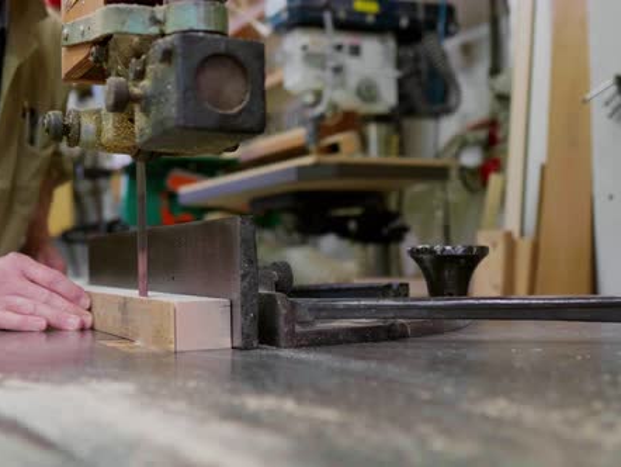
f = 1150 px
1. What's the grasp width for the wooden block at pixel (162, 318) in meters? Return JSON.
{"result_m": 0.06}
